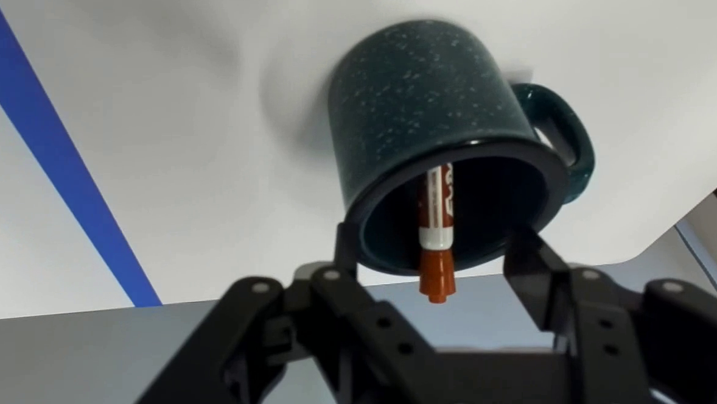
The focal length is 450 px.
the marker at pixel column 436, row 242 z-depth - 8.7 inches
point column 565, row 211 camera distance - 15.3 inches
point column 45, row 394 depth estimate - 38.0 inches
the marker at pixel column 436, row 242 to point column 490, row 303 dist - 41.6 inches
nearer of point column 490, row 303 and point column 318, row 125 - point column 318, row 125
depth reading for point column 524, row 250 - 5.9 inches
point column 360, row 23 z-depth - 8.6 inches
